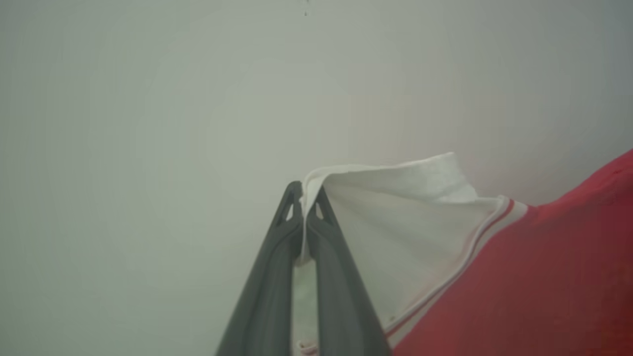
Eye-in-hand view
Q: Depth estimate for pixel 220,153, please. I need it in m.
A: About 0.313 m from the camera.
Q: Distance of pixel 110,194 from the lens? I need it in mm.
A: Around 309 mm.
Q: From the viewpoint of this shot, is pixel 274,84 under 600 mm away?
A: Yes.
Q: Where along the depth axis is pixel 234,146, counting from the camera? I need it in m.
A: That's 0.314 m.
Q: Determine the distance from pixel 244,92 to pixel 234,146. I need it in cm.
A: roughly 7.0 cm
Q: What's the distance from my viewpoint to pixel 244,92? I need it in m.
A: 0.304 m from the camera.
